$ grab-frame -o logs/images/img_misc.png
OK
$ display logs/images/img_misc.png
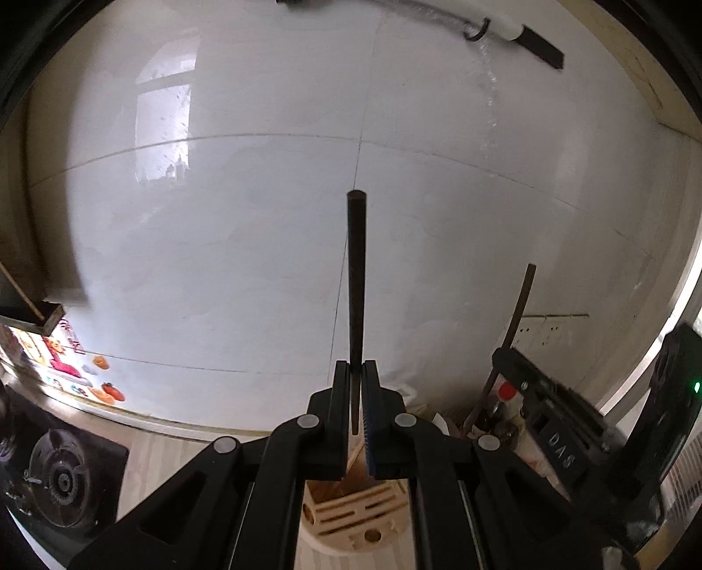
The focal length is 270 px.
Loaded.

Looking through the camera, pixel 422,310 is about 30.6 cm away.
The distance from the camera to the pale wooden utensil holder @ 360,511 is 21.8 cm.
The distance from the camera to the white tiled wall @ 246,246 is 24.1 cm.
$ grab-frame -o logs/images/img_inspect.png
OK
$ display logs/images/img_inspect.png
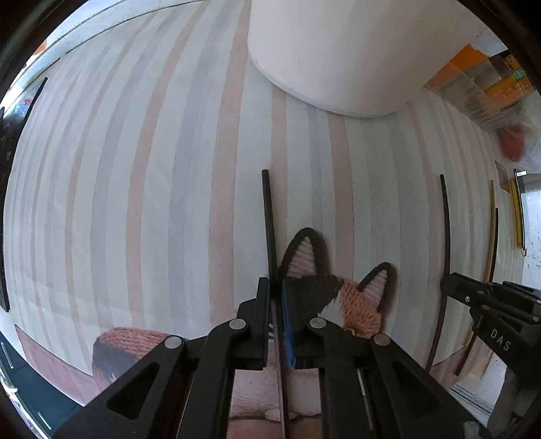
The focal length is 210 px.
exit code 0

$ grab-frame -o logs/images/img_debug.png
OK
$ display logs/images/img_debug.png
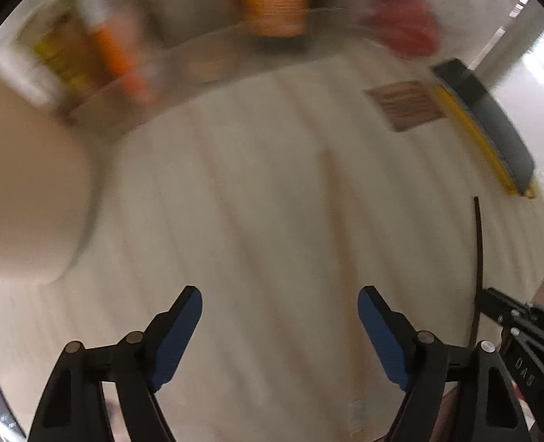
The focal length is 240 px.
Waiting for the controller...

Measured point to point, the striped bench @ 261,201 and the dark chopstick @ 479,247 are 18.5 cm apart.
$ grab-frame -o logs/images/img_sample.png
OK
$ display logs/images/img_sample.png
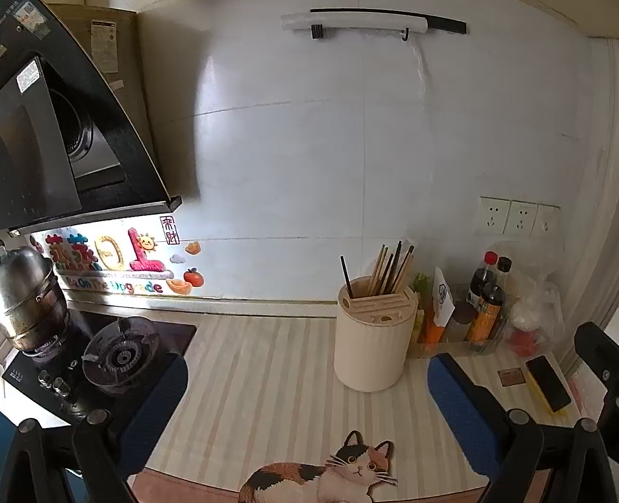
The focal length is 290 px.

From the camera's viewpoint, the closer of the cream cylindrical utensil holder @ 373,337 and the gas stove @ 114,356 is the cream cylindrical utensil holder.
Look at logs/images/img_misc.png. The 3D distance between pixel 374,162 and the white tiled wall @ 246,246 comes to 13.9 cm.
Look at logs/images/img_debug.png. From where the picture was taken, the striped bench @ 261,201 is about 16.5 cm away.
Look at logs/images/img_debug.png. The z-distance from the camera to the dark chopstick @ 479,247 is 14.5 cm.
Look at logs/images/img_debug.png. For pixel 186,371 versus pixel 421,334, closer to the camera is pixel 421,334.
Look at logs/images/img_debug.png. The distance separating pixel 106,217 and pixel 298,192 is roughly 15.8 cm.
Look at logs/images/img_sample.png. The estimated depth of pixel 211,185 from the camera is 58.4 cm.
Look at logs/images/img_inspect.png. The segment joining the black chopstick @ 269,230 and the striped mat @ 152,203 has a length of 8.5 cm.
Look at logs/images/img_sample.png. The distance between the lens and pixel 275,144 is 53.3 cm.
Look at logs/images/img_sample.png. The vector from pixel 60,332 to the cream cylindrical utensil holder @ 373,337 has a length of 84.9 cm.
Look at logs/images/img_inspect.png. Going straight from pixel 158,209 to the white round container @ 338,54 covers 15.1 cm.
